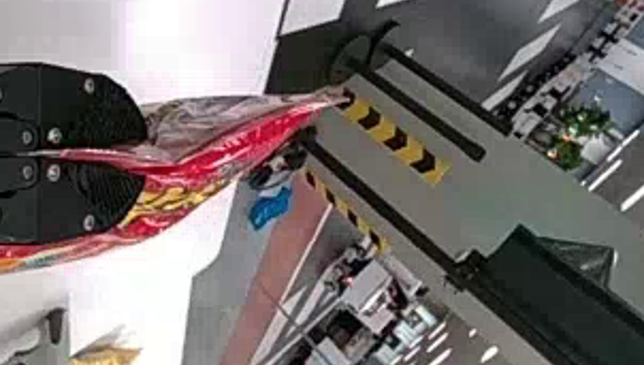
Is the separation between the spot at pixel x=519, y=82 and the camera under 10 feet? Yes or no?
No.
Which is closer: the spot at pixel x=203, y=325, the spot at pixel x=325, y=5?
The spot at pixel x=325, y=5.
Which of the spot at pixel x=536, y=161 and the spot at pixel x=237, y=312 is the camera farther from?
The spot at pixel x=237, y=312.
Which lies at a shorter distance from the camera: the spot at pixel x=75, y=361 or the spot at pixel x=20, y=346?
The spot at pixel x=20, y=346.
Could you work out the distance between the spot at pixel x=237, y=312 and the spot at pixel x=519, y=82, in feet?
21.2 feet.
